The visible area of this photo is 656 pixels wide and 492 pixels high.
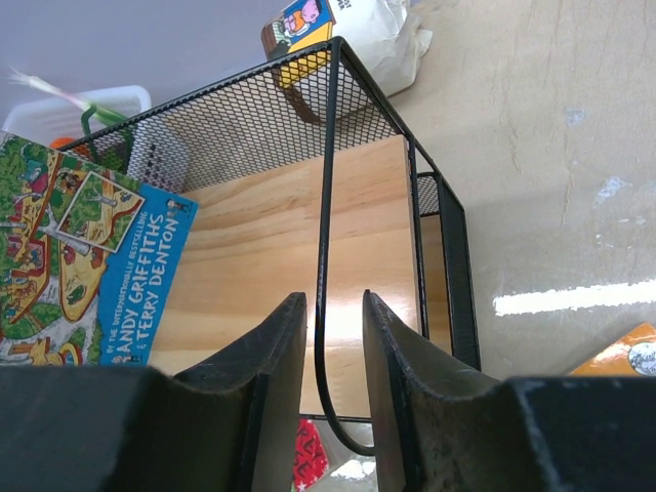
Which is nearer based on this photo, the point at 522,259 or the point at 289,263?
the point at 289,263

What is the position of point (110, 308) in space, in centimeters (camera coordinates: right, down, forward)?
(-14.6, 3.6, 25.9)

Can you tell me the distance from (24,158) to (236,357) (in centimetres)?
18.7

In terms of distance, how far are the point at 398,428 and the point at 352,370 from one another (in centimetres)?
15.3

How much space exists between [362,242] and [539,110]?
0.243 meters

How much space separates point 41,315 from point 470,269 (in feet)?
1.034

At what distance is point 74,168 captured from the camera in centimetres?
21.5

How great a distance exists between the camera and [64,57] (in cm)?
49.5

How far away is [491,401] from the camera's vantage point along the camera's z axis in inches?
1.35

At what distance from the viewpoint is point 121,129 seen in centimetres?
21.7

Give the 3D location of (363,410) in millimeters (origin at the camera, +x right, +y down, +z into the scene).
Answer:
(14, 81, 206)

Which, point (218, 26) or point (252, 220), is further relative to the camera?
point (218, 26)

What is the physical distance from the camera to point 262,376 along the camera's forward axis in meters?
0.073

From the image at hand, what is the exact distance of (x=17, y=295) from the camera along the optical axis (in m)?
0.212

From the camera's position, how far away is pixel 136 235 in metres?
0.257

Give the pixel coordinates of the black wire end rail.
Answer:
[325, 205]

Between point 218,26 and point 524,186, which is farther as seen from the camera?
point 218,26

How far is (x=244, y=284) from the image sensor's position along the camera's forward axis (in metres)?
0.258
